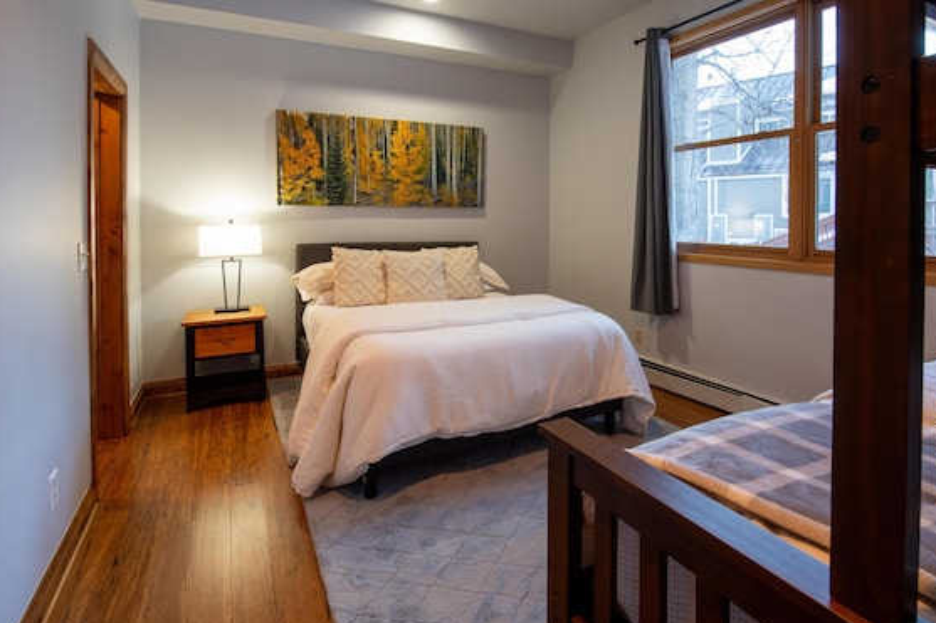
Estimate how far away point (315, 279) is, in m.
4.066
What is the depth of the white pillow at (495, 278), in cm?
455.9
